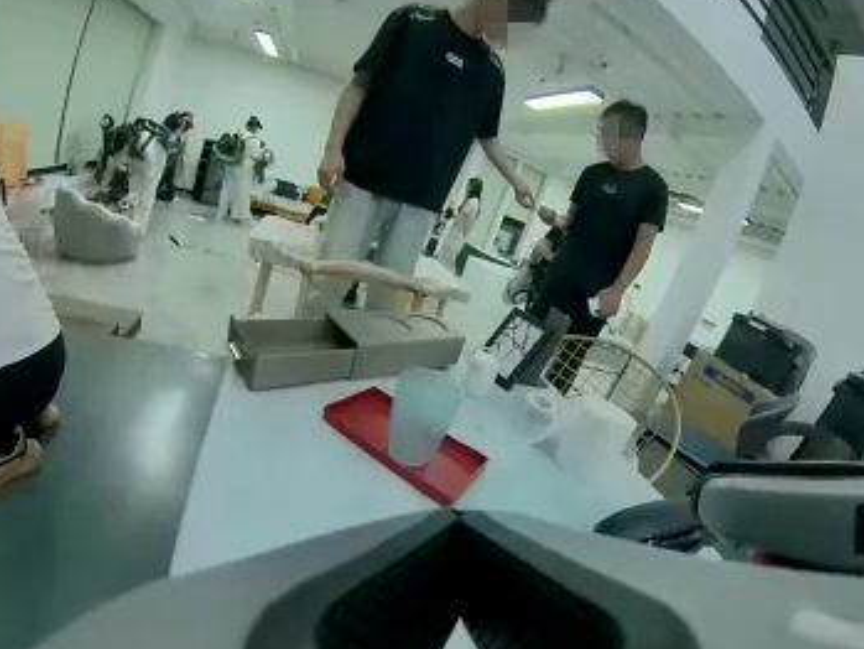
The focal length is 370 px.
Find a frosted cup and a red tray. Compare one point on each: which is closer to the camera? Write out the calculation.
Frosted cup: pixel (424, 395), depth ≈ 39.9 cm
Red tray: pixel (362, 417), depth ≈ 47.7 cm
Compare the depths: 39.9 < 47.7
Answer: frosted cup
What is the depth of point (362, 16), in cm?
313.4
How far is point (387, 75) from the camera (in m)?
1.049
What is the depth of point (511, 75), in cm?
357.4
